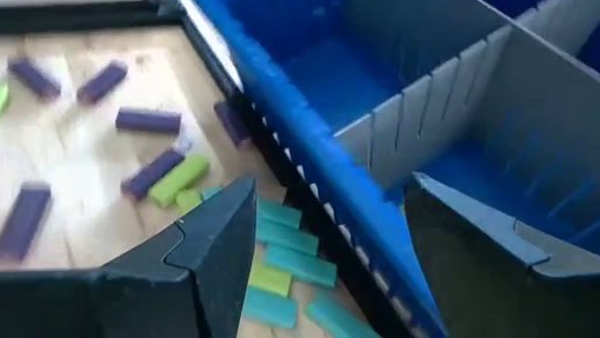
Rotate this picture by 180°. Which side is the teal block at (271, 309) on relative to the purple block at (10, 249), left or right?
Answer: left
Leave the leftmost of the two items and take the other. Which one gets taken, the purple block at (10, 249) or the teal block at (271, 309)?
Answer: the teal block
